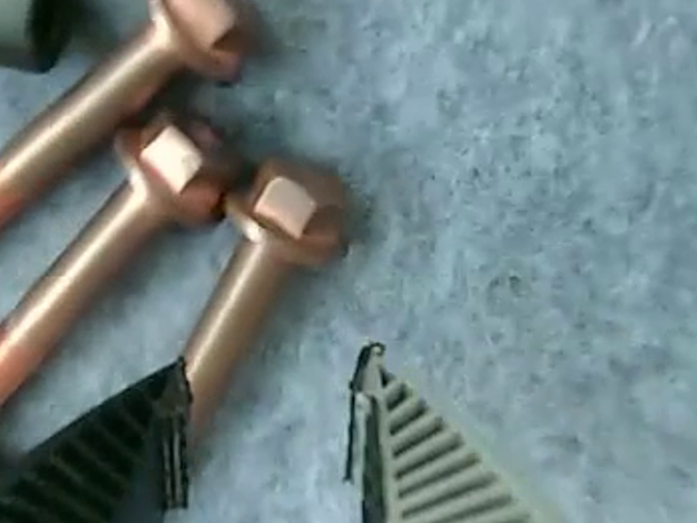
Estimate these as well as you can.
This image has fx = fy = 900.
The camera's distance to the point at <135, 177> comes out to 13.7 cm.
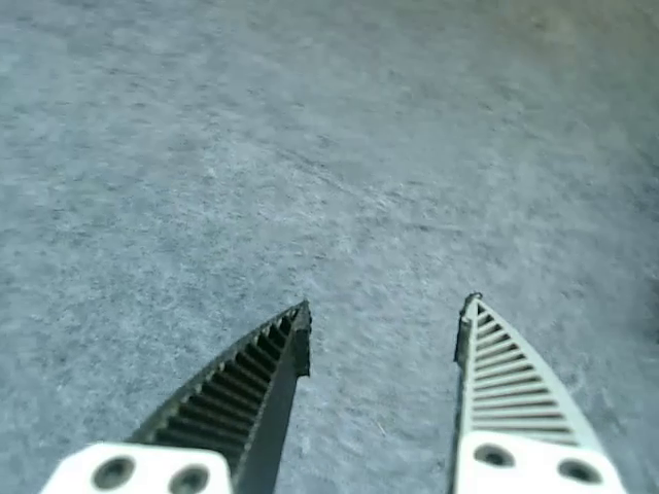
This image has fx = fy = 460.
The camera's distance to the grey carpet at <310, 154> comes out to 24.9 cm.
